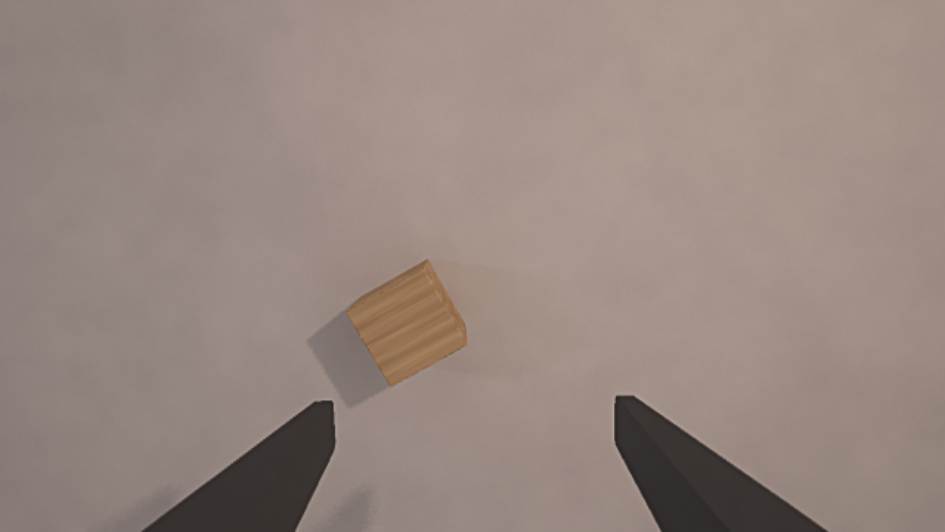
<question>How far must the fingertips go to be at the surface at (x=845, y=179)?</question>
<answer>0.234 metres</answer>
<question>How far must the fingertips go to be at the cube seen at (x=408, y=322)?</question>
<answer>0.092 metres</answer>
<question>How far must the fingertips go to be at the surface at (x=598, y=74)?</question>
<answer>0.181 metres</answer>
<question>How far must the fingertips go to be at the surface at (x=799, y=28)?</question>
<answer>0.243 metres</answer>
